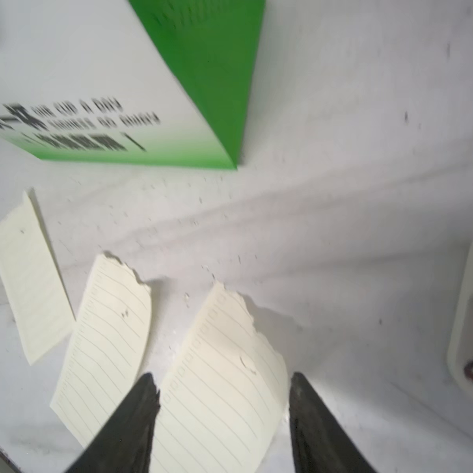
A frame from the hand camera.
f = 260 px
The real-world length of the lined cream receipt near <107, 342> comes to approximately 0.13 meters.
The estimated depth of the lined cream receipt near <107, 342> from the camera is 0.20 meters.
